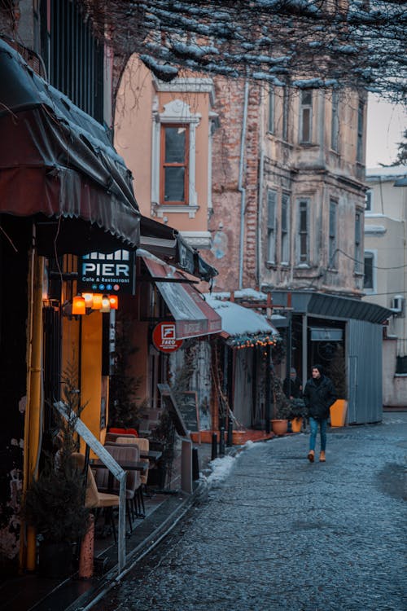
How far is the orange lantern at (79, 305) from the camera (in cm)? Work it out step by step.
Opposite edges: (78, 295), (78, 315)
Actual span ≈ 26.0 cm
Span in the image = 315 - 295 = 20 px
Focal length ≈ 990 px
Depth = focal length * actual span / span in the image = 990 * 26.0 / 20 = 1287.0 cm
